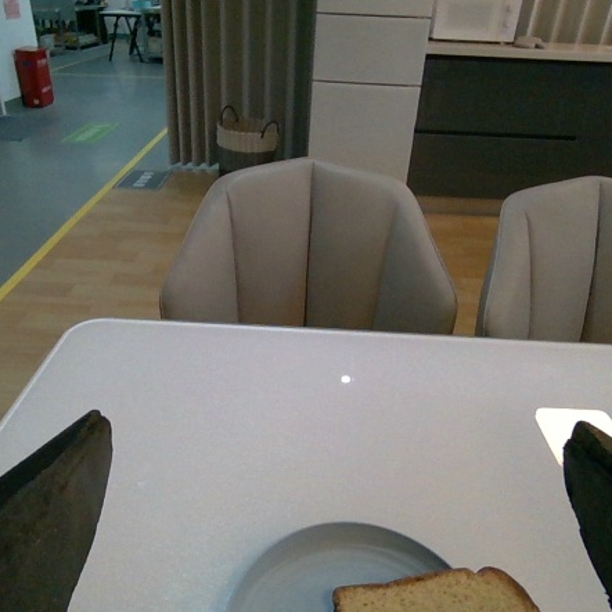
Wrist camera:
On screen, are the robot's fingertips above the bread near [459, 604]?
Yes.
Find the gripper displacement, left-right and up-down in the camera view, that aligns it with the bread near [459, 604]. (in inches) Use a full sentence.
To point right at the bread near [459, 604], I need to shift 4.6 in right and 12.1 in down.
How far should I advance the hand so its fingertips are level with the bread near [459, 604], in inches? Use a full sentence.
Moving straight along its axis, the tool tip reaches the level of the bread near [459, 604] after 6.3 in.
